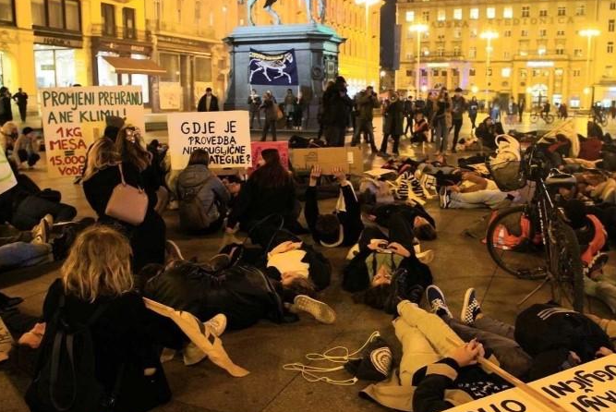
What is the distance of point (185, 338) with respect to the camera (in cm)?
427

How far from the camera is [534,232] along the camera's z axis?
6.81m

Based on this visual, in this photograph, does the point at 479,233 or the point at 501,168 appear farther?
the point at 479,233

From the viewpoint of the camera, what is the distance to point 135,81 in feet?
154

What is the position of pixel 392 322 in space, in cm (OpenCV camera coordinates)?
(63, 87, 492)

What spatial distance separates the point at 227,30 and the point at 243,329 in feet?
180

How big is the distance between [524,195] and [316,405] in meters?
5.97

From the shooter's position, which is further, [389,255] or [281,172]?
[281,172]

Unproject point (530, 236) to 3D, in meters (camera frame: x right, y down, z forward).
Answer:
(2.35, 0.32, 6.90)

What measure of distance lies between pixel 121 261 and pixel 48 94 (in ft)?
20.9

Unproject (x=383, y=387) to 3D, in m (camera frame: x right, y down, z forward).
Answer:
(0.46, 1.11, 4.05)

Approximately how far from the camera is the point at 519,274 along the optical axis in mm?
6627

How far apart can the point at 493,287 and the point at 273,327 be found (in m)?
2.33

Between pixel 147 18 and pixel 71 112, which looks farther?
pixel 147 18

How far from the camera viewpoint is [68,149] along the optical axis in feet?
30.6

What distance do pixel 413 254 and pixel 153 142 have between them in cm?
654

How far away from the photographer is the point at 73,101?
9263 mm

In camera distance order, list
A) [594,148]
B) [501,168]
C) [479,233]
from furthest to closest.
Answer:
[594,148]
[479,233]
[501,168]

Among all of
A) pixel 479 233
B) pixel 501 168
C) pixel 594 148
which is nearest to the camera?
pixel 501 168

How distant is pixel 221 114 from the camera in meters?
10.1

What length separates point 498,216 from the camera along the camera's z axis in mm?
6952

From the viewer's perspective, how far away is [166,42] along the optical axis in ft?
163

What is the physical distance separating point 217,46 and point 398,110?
40.2 m
